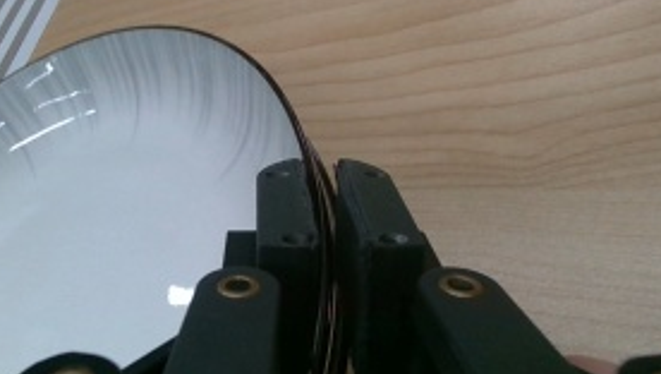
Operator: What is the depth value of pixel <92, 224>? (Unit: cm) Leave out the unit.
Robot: 17.1
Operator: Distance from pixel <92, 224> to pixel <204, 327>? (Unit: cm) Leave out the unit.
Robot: 12.8
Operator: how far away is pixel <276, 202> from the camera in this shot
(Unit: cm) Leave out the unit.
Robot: 8.7
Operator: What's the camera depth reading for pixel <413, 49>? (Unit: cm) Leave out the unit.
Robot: 18.4
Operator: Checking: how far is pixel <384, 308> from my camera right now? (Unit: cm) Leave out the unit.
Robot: 7.8
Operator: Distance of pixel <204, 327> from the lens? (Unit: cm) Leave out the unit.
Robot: 6.2
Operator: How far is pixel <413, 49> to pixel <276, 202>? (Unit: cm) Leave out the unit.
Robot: 11.5
